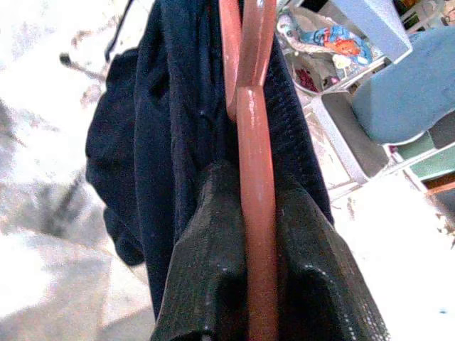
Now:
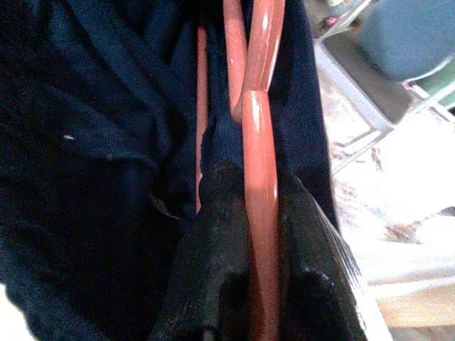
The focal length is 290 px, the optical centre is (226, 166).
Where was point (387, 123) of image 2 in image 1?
[363, 175]
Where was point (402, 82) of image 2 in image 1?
[383, 144]
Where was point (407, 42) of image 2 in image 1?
[391, 113]
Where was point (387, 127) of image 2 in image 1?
[363, 179]
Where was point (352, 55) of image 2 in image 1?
[345, 113]
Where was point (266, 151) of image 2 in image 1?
moved
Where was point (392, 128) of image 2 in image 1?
[367, 181]
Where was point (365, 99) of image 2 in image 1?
[349, 150]
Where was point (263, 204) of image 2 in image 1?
moved
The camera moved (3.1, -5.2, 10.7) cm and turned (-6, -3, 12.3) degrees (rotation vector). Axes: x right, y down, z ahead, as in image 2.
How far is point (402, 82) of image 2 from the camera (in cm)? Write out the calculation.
Same point in image 1: (383, 144)
Lens distortion: small
With the camera's turn undone = (383, 144) rotated by (6, 3, -12.3) degrees = (394, 76)
Parallax in x = 394 - 402 = -8 px, too small to triangulate
Estimated depth: about 94.8 cm
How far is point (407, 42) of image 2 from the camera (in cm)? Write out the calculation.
Same point in image 1: (391, 113)
Lens distortion: small
With the camera's turn undone = (391, 113) rotated by (6, 3, -12.3) degrees = (398, 41)
Parallax in x = 398 - 407 = -9 px, too small to triangulate
Estimated depth: about 90.4 cm
